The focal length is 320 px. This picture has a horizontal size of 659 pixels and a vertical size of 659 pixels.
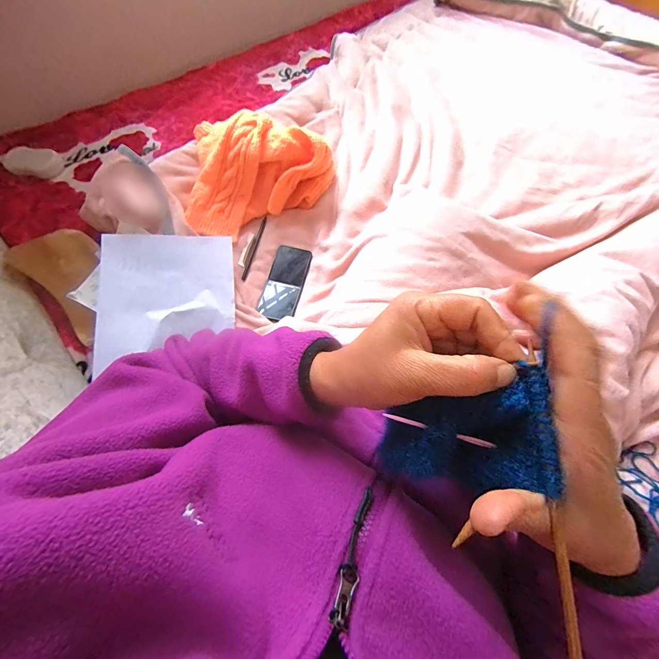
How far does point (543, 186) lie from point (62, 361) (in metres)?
1.04

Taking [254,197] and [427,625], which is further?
[254,197]

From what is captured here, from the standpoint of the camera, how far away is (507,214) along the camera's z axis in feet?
2.27

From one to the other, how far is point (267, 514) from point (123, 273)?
1.622ft

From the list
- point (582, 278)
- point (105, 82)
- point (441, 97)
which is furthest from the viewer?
point (105, 82)

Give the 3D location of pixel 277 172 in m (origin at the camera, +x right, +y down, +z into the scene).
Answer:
(-0.101, -0.306, 0.617)

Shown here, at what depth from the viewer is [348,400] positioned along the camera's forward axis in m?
0.20

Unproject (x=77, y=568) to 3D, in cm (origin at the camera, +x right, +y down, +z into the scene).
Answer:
(-9.6, 9.1, 12.1)

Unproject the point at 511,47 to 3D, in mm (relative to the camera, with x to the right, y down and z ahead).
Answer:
(535, -829, 933)

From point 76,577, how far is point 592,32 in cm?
154.0

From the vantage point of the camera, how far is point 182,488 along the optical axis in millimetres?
162

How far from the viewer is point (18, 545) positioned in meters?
0.11

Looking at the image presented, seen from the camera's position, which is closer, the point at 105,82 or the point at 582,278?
the point at 582,278

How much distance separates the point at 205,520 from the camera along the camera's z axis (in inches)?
6.56

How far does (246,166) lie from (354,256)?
0.27 m

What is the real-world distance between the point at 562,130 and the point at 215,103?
2.915ft

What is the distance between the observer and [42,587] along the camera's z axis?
11.5 cm

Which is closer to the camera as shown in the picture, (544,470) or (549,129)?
(544,470)

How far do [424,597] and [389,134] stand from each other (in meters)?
0.85

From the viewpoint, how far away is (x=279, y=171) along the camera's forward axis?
0.62m

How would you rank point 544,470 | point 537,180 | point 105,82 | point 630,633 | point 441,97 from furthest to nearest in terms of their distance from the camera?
point 105,82, point 441,97, point 537,180, point 630,633, point 544,470

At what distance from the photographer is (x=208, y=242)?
58.1cm

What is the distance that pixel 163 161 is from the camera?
663 millimetres
